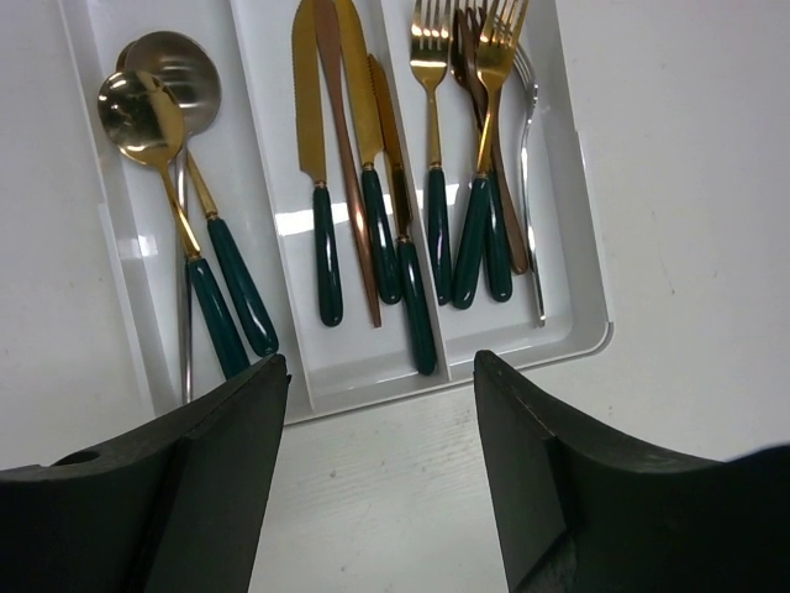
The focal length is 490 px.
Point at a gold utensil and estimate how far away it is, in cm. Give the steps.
Pixel: (424, 349)
Endpoints: (380, 65), (427, 374)
Size in the image = √((427 − 380)² + (374 − 65)²) = 313 px
True size ≈ 18.9 cm
Depth = focal length × true size ÷ size in the image = 490 × 18.9 ÷ 313 = 29.6 cm
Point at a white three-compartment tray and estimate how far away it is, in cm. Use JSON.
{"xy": [349, 365], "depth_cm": 30.1}
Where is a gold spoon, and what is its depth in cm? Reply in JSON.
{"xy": [141, 116], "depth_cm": 24.7}
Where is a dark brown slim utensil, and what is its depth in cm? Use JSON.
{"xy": [327, 25], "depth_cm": 28.5}
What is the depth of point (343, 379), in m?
0.301
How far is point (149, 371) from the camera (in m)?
0.279
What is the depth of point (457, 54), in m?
0.296
